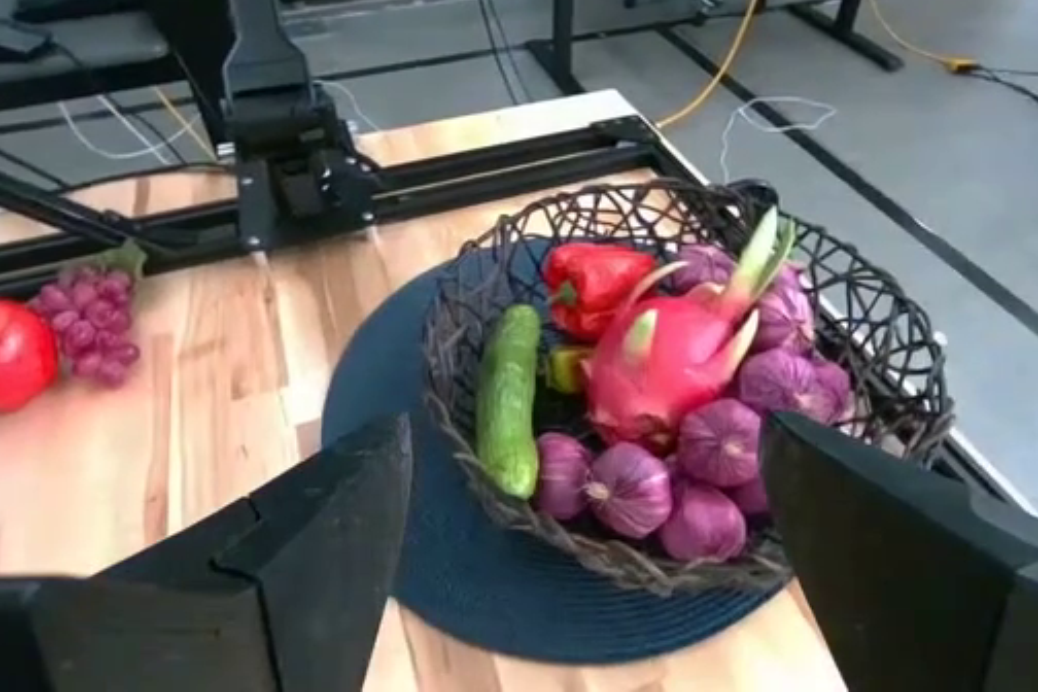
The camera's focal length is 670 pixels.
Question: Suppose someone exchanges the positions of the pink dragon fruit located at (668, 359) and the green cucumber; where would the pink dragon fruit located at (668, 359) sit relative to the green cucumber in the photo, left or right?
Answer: left

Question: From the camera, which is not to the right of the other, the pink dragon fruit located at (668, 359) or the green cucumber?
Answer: the green cucumber

